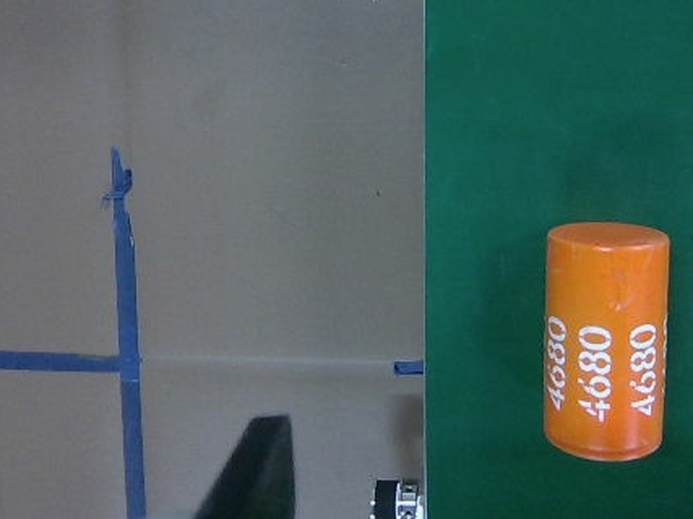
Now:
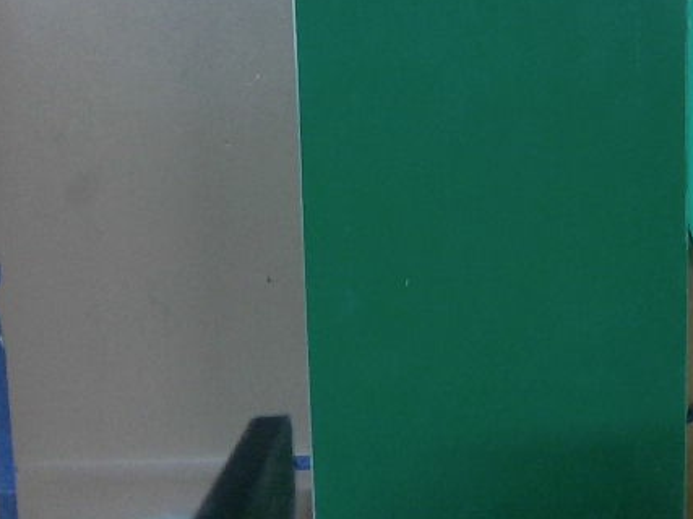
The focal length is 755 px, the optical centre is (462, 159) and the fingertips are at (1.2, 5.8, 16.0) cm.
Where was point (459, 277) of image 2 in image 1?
[571, 188]
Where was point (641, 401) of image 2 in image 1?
out of view
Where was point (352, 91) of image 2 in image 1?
[477, 4]
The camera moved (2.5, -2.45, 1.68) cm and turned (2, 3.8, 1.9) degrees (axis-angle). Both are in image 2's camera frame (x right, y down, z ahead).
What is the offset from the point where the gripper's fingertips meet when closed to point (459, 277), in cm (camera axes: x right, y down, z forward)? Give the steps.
In image 1: (571, 188)
Lens distortion: small
Corrected for the turn = (571, 188) rotated by (-2, -3.8, -1.9) degrees = (522, 211)
Parallax in y = 211 - 277 = -66 px
Pixels from centre = 211 - 159 = 52 px
Depth = (focal length · move down - pixels from centre · move ahead) / parallax = (755 · (-2.45) - 52 · 1.68) / (-66) = (-1849.75 - 87.36) / (-66) = -1937.11 / (-66) = 29.4 cm
Right of the camera = (x - centre x) · depth / focal length = (459 - 462) · 29.4 / 755 = -0.1 cm
Down from the camera = (y - centre y) · depth / focal length = (277 - 159) · 29.4 / 755 = 4.6 cm
From the fingertips = (right, down, depth) - fingertips = (-0.1, 4.6, 29.4) - (1.2, 5.8, 16.0) = (-1.3, -1.2, 13.4) cm
Would closing now pinch that exact spot? no
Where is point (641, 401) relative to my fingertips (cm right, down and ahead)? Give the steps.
In image 1: out of view, so can't triangulate
Depth ≈ 29.7 cm
Right of the camera = (x - centre x) · depth / focal length = (641 - 462) · 29.7 / 755 = 7.0 cm
Down from the camera = (y - centre y) · depth / focal length = (401 - 159) · 29.7 / 755 = 9.5 cm
From the fingertips = (right, down, depth) - fingertips = (7.0, 9.5, 29.7) - (1.2, 5.8, 16.0) = (5.8, 3.7, 13.7) cm
Would closing now pinch that exact spot? no
